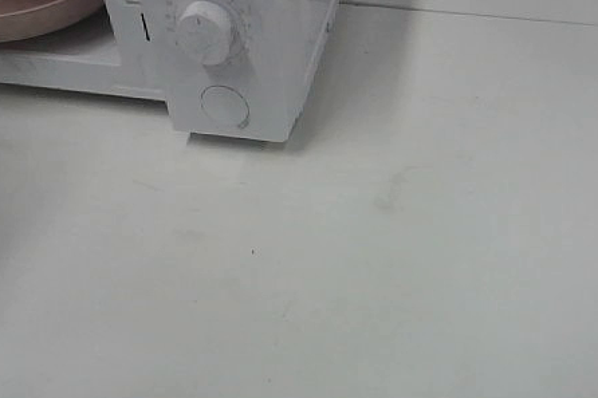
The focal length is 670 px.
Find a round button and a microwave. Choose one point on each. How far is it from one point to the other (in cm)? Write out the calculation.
Round button: pixel (224, 103), depth: about 49.7 cm
Microwave: pixel (229, 56), depth: about 46.4 cm
Difference across the image: about 2.6 cm
Depth difference = 49.7 - 46.4 = 3.3 cm
Straight-line distance = sqrt(difference across the image^2 + depth difference^2) = sqrt(2.6^2 + 3.3^2) = 4.2 cm
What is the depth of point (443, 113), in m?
0.57
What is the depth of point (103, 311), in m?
0.43
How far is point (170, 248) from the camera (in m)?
0.47
